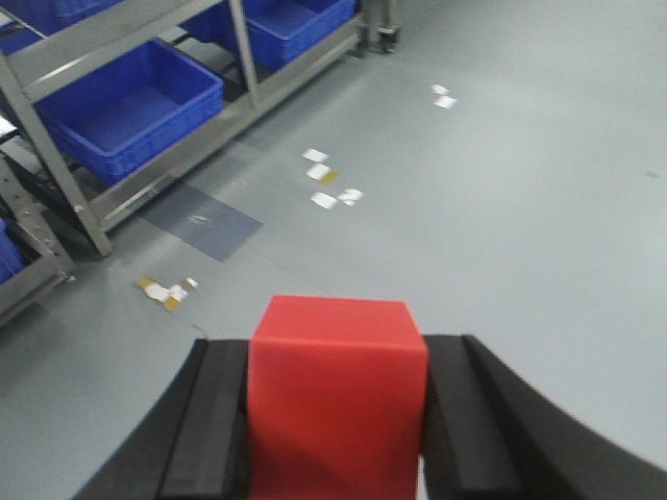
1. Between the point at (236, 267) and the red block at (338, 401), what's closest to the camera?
red block at (338, 401)
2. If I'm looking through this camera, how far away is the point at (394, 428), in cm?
10.4
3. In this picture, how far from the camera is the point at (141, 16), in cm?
126.4
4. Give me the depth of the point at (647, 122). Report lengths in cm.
169.7
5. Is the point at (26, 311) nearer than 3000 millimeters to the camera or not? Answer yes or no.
yes
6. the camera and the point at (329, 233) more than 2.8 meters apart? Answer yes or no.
no
